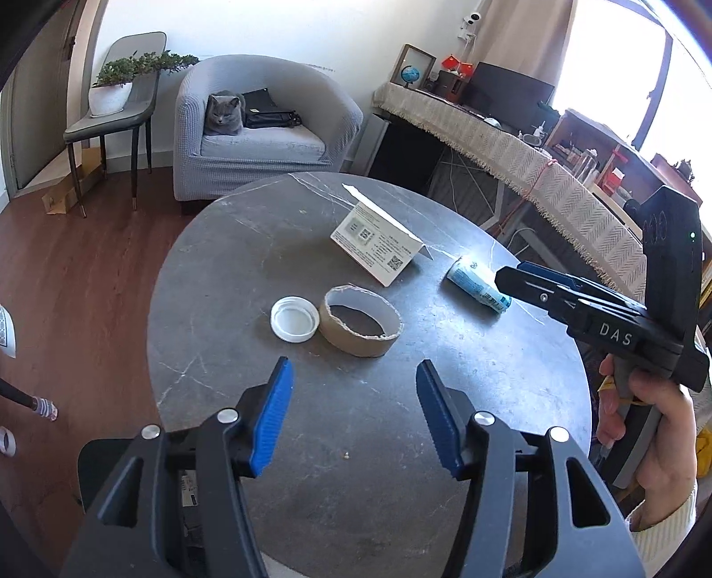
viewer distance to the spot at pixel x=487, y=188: 51.8 inches
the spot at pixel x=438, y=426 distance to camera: 3.3 inches
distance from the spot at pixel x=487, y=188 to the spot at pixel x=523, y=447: 61.9 inches
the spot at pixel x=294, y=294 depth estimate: 7.7 inches
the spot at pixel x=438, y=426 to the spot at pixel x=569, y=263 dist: 45.5 inches
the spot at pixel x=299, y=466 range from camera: 4.6 inches
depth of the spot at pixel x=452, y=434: 2.8 inches
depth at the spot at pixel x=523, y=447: 2.5 inches
